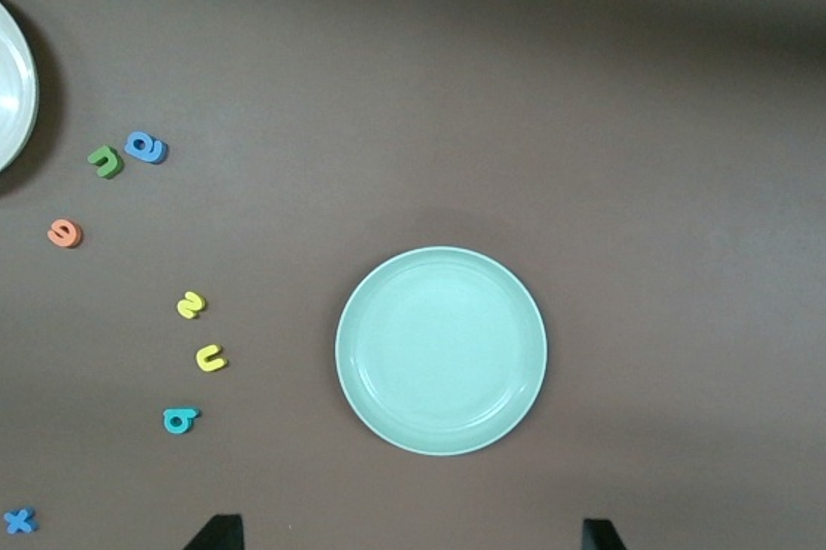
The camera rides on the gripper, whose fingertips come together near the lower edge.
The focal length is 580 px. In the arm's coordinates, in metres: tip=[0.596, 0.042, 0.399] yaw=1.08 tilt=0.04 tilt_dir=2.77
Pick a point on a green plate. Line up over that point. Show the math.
Green plate: pixel (441, 334)
Where the gripper would land: (443, 354)
Gap right in the picture ≈ -0.001 m
Gap up in the picture ≈ 0.020 m
Picture right, in the arm's axes = (cos(yaw), sin(yaw)) = (cos(1.08), sin(1.08)) = (0.471, 0.882)
Picture up, in the arm's axes = (-sin(yaw), cos(yaw)) = (-0.882, 0.471)
Move = gap right * picture right + gap up * picture up = -0.001 * (0.471, 0.882) + 0.020 * (-0.882, 0.471) = (-0.018, 0.009) m
Goal = tip + move = (0.596, 0.042) + (-0.018, 0.009) = (0.578, 0.051) m
Distance to move = sqrt((-0.018)^2 + 0.009^2) = 0.02012 m
Lined up before moving (within 0.02 m)? 0.02012 >= 0.02, so no
